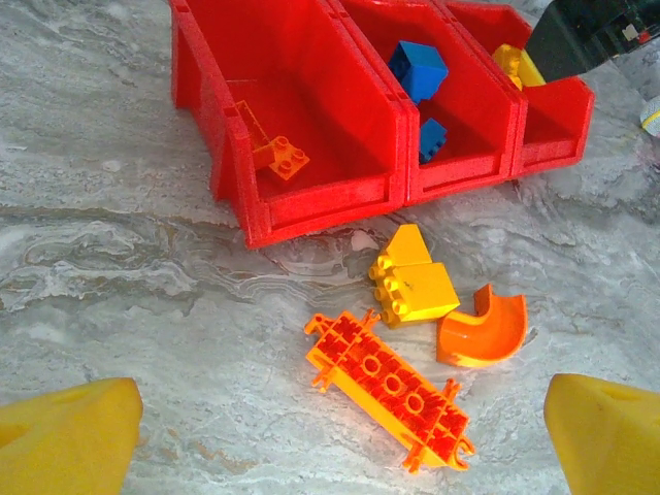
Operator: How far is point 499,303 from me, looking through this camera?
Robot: 29.9 centimeters or so.
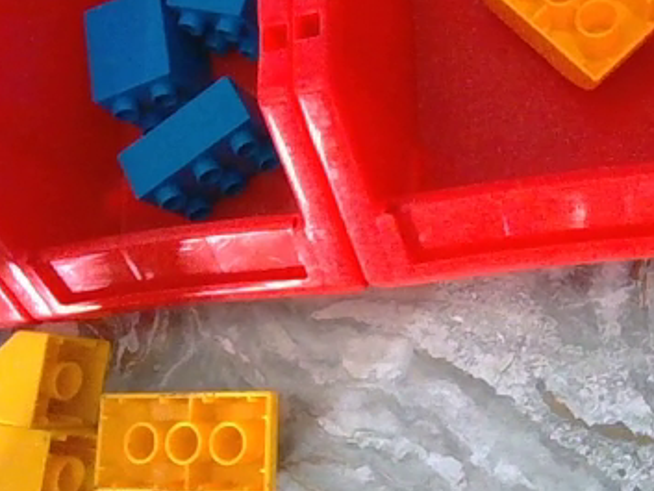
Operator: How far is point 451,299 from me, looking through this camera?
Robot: 23.5 centimeters or so.
